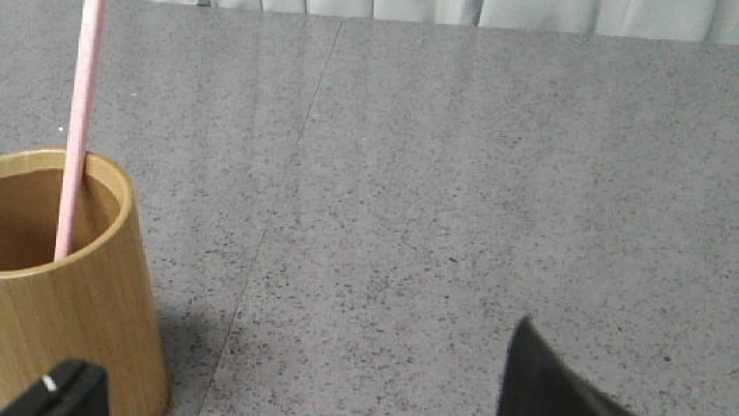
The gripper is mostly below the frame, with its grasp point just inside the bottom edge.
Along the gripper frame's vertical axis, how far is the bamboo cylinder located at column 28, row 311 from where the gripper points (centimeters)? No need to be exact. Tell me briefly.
Move the gripper 5 centimeters down.
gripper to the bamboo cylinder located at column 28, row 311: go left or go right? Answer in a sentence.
Aligning the TCP with the bamboo cylinder located at column 28, row 311 requires a shift to the left.
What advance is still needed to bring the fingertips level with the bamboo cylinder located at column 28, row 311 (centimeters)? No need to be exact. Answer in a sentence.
Projected onto the approach axis, the distance from the fingertips to the bamboo cylinder located at column 28, row 311 comes to 13 centimeters.
